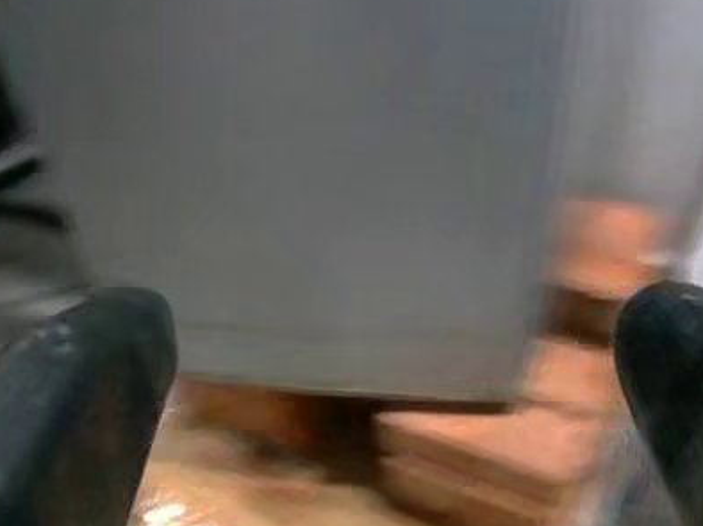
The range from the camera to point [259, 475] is 37.9 inches.
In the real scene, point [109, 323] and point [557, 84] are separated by 20.6 inches, point to point.
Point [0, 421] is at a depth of 2.5 inches.
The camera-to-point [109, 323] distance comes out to 3.3 inches.
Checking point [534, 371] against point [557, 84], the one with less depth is point [557, 84].
